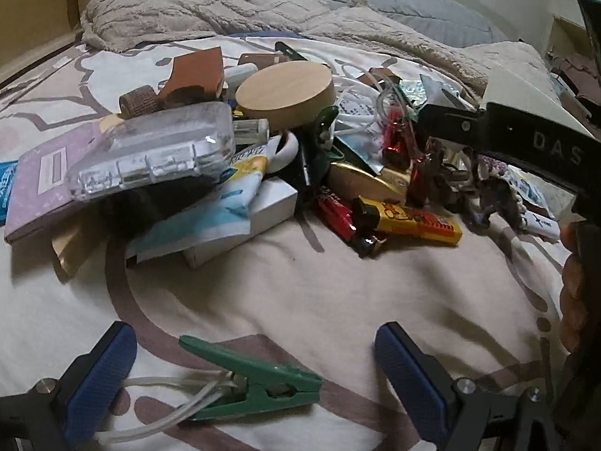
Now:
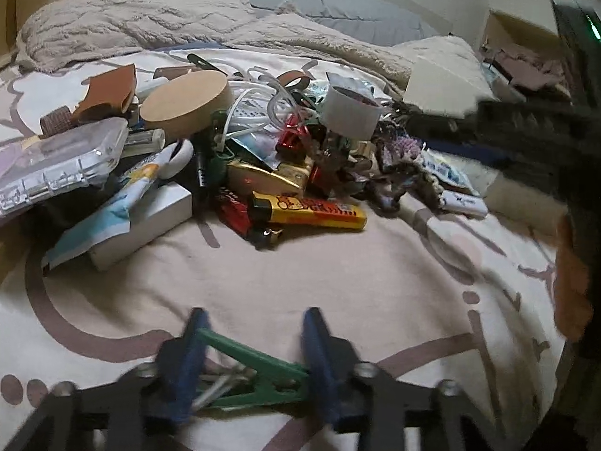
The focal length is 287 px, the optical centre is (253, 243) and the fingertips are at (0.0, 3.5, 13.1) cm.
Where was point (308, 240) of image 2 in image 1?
[408, 252]
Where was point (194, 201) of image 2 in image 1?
[299, 200]
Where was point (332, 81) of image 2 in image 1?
[426, 83]
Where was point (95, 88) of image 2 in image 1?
[181, 69]
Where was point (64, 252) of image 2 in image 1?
[158, 245]
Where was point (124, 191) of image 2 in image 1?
[234, 184]
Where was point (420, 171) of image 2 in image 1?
[509, 189]
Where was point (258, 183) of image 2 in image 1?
[360, 187]
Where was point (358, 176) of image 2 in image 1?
[451, 188]
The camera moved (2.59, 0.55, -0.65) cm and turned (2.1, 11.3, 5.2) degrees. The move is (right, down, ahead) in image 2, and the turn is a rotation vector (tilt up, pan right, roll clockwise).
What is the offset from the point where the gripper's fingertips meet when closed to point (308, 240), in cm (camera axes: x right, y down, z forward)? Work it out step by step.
In image 1: (408, 252)
Lens distortion: too large to triangulate
Depth by eye: about 16.9 cm
Right of the camera = (x - centre x) * depth / focal length = (308 - 253) * 16.9 / 287 = 3.2 cm
Down from the camera = (y - centre y) * depth / focal length = (240 - 243) * 16.9 / 287 = -0.2 cm
From the fingertips = (right, down, depth) - fingertips = (3.2, -0.2, 16.9) - (0.0, 3.5, 13.1) = (3.2, -3.7, 3.8) cm
Is that point where the fingertips would close? no
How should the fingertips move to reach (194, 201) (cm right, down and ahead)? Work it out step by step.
In image 1: (299, 200)
Lens distortion: small
With the camera's turn undone = (299, 200) rotated by (-2.1, -11.3, -5.2) degrees = (238, 210)
Parallax in x = 238 - 194 = 44 px
Pixels from centre = 238 - 253 = -15 px
Depth = (focal length * move right - pixels from centre * move ahead) / parallax = (287 * 2.59 - (-15) * (-0.65)) / 44 = (743.33 - 9.75) / 44 = 733.58 / 44 = 16.7 cm
Right of the camera = (x - centre x) * depth / focal length = (194 - 253) * 16.7 / 287 = -3.4 cm
Down from the camera = (y - centre y) * depth / focal length = (201 - 243) * 16.7 / 287 = -2.4 cm
From the fingertips = (right, down, depth) - fingertips = (-3.4, -2.4, 16.7) - (0.0, 3.5, 13.1) = (-3.4, -5.9, 3.6) cm
Is that point where the fingertips would close? no
